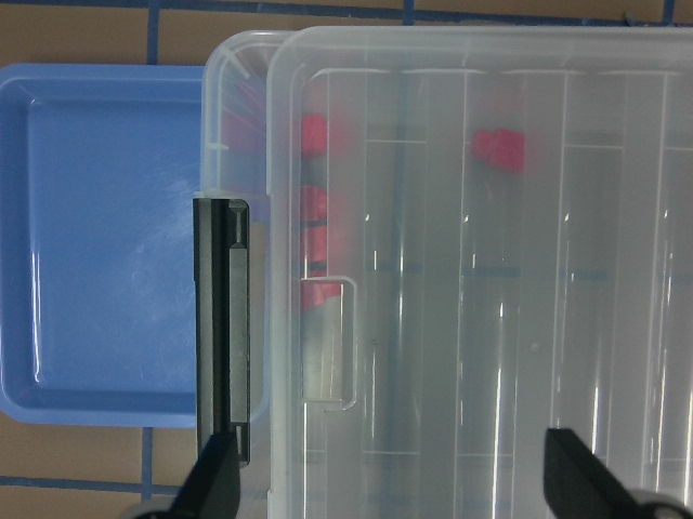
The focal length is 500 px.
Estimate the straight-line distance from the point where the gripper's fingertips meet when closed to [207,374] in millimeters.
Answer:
183

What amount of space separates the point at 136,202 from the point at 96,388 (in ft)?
0.617

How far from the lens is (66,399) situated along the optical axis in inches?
19.14

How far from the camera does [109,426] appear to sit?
1.632 ft

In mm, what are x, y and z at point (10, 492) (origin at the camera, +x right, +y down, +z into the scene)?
(-344, 235, 506)

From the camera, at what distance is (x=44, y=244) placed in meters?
0.483

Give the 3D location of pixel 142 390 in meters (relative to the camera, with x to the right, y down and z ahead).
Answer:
(-0.203, 0.127, 0.493)

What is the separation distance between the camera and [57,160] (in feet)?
1.562

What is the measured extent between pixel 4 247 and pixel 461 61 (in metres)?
0.430

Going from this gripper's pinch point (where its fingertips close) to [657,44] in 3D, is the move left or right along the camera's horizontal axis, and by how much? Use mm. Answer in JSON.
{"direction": "right", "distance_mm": 158}

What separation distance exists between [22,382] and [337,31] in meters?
0.440

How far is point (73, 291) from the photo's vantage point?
48.6 cm

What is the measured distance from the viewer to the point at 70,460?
1.648 feet

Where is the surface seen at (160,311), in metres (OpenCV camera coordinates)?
(-0.183, 0.049, 0.486)

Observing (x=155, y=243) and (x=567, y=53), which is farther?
(x=155, y=243)

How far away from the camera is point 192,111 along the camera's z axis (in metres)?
0.470

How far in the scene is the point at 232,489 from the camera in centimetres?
13.9

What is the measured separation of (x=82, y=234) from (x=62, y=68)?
0.492ft

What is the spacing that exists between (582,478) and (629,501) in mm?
12

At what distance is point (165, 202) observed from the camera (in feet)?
1.568

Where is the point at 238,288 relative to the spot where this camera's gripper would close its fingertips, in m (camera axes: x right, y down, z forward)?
(-0.082, -0.041, 0.155)

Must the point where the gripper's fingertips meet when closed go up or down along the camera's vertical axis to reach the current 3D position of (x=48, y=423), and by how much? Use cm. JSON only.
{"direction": "down", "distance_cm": 9.6}

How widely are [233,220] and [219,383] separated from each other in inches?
4.03

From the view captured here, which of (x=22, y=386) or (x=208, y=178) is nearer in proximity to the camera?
(x=208, y=178)

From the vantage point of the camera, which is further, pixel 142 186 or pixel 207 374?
pixel 142 186
